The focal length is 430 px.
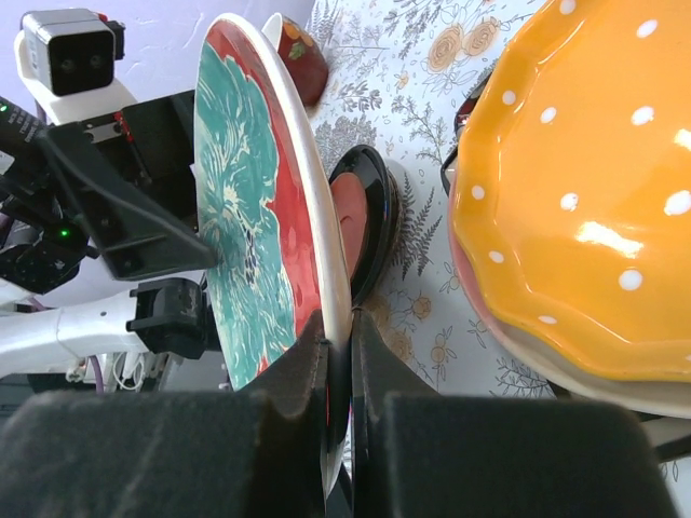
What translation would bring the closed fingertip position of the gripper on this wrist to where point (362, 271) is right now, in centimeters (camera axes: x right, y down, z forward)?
(1.4, -1.3, 18.3)

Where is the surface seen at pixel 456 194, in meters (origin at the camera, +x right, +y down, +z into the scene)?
(0.056, -0.035, 0.216)

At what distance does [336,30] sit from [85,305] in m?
0.461

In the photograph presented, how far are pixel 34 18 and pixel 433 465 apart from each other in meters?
0.325

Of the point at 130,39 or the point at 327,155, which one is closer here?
the point at 327,155

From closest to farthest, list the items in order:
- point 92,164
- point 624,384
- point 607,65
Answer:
point 624,384 < point 607,65 < point 92,164

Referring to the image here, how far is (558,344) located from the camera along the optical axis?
0.493ft

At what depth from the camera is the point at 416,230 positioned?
0.343 meters

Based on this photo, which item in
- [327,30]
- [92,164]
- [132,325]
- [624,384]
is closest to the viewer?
[624,384]

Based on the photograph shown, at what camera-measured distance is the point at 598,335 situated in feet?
0.500

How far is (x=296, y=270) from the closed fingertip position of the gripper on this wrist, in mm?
40

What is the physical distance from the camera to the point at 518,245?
194 mm

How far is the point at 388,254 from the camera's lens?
1.080 ft

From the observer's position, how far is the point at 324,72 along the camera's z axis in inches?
21.07

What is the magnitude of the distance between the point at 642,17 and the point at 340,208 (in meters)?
0.267

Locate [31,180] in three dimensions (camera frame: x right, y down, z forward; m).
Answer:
(-0.229, -0.061, 0.306)

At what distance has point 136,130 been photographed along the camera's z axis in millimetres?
281

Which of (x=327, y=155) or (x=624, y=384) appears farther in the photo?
(x=327, y=155)

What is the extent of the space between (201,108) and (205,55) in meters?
0.044

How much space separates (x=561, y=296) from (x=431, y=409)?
0.158 meters

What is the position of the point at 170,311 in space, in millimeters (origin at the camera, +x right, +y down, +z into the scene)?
(-201, 54, 483)

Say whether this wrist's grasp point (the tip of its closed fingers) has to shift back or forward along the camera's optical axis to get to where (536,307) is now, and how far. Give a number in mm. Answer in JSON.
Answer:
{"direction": "forward", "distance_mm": 23}

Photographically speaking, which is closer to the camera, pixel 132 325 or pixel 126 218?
pixel 126 218

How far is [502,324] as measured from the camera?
19.0 centimetres

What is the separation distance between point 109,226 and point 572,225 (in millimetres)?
254

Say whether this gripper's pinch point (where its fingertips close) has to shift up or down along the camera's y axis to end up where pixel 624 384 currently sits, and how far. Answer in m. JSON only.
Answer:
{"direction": "down", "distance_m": 0.022}

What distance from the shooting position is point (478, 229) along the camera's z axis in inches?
8.11
